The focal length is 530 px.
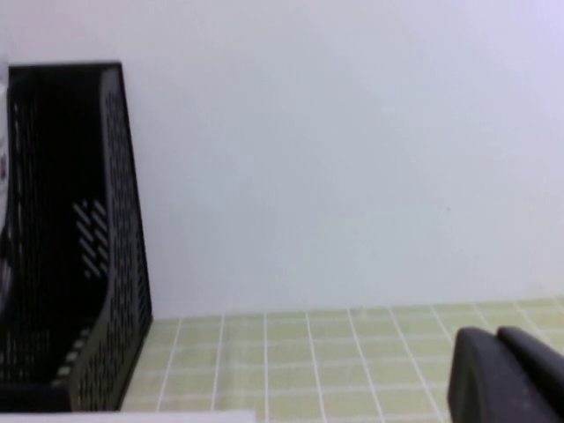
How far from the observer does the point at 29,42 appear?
46.6 cm

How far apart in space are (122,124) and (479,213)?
1.170ft

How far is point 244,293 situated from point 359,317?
0.120 metres

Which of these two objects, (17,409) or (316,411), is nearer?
(17,409)

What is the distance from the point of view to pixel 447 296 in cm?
56.6

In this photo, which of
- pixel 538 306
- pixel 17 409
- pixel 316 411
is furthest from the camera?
pixel 538 306

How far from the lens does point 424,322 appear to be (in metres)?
0.533

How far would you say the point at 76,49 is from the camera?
0.469 meters

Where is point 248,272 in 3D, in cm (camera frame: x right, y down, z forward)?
(-2.8, 5.6, 54.3)

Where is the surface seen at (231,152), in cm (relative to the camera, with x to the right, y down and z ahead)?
(-4.1, -6.3, 50.4)

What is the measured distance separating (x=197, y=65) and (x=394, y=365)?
12.53 inches

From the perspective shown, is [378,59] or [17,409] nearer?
[17,409]

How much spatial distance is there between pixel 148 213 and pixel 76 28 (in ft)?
0.576

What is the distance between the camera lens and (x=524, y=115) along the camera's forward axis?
0.509m

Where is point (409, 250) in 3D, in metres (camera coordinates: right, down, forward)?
(0.138, 0.034, 0.547)

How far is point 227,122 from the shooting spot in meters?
0.495

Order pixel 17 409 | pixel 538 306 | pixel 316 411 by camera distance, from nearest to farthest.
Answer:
pixel 17 409 → pixel 316 411 → pixel 538 306

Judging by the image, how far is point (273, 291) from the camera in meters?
0.551

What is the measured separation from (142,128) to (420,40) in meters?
0.264

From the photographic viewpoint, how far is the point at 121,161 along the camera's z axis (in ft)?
1.544

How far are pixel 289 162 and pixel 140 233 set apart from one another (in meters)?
0.160

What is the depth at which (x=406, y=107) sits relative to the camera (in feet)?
1.638
